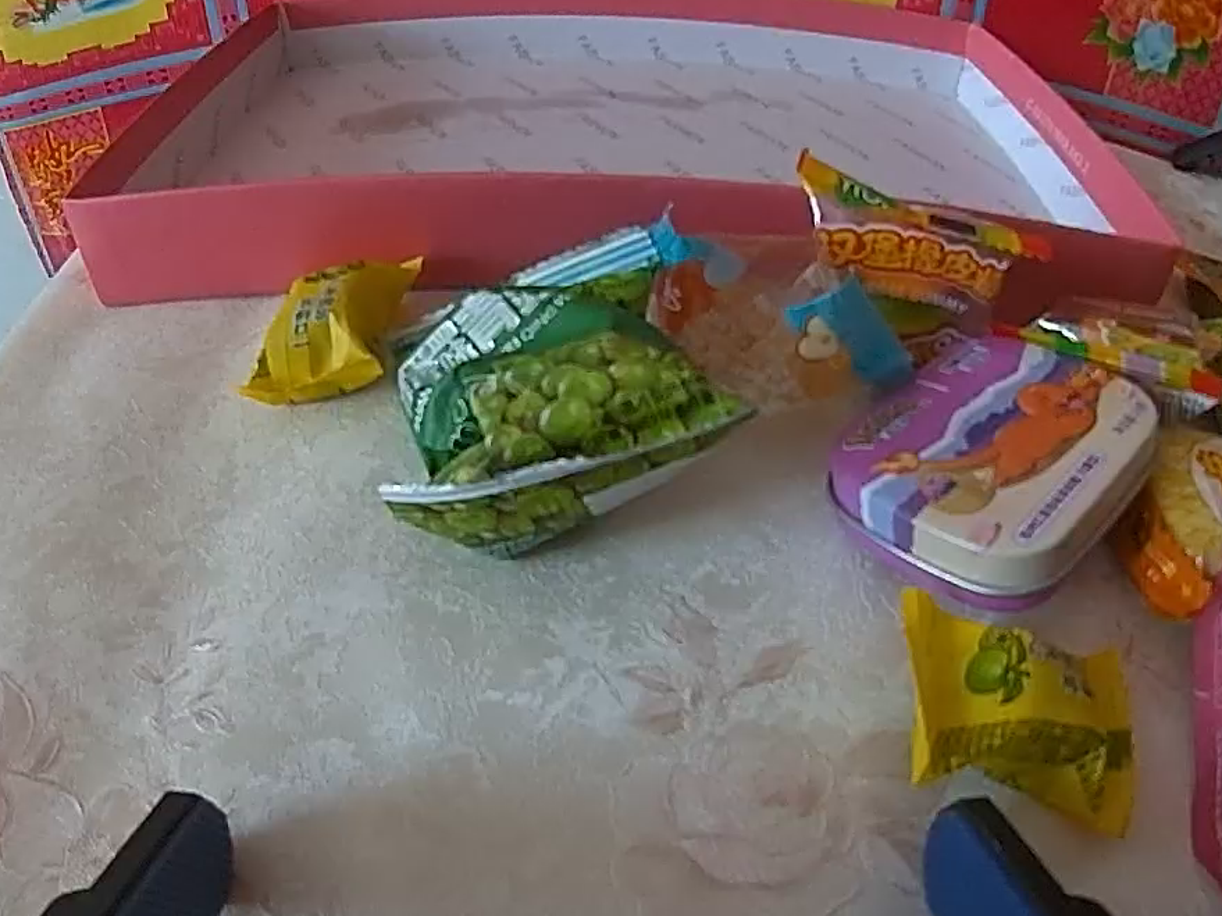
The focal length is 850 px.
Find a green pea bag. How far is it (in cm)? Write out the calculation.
Pixel: (548, 409)
Opposite edges: (450, 540), (637, 316)
Apparent size = √((637 - 450)² + (540 - 316)²) = 292 px
Actual size ≈ 4.9 cm
Depth = focal length · actual size / apparent size = 850 · 4.9 / 292 = 14.3 cm
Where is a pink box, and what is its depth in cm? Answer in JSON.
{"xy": [485, 125], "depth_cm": 24.6}
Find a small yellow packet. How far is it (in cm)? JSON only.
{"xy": [1019, 709], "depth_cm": 10.6}
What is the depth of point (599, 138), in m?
0.239
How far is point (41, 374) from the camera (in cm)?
17.6
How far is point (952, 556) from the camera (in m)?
0.126
